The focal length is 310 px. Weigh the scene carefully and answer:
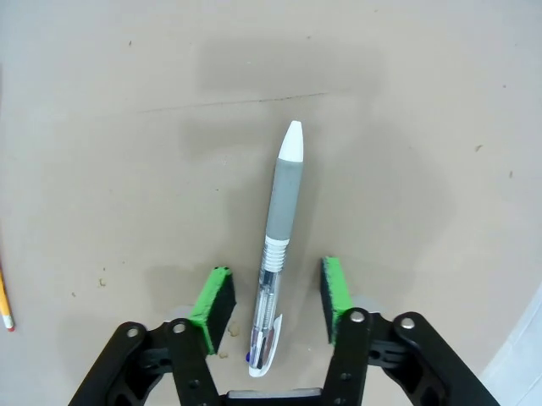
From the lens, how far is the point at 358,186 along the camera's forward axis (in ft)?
0.444

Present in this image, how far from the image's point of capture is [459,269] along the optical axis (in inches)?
6.15

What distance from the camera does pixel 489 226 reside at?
0.486 ft

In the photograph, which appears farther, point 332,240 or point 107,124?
point 332,240

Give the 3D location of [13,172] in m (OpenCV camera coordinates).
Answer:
(-0.139, -0.020, 0.122)

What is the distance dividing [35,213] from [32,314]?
0.260 ft

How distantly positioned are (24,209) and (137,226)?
0.072 meters

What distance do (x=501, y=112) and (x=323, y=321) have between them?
0.153 m

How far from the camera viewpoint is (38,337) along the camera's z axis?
0.523 ft

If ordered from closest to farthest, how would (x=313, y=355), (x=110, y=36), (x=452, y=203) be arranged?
(x=110, y=36) → (x=452, y=203) → (x=313, y=355)

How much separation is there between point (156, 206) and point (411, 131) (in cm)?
12.2

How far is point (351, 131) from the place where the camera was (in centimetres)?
12.7

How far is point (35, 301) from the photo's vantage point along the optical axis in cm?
14.9

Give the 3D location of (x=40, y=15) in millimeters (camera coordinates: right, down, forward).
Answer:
(-114, -95, 96)

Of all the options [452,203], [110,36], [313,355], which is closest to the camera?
[110,36]

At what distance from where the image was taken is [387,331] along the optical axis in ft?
0.313

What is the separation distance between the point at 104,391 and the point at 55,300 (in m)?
0.116

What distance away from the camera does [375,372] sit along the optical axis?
17.9cm

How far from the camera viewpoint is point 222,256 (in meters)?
0.143

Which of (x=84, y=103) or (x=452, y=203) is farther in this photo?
(x=452, y=203)

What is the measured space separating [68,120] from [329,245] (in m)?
0.139

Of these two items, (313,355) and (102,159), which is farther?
(313,355)

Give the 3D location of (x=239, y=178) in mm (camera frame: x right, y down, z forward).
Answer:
(-14, -13, 131)
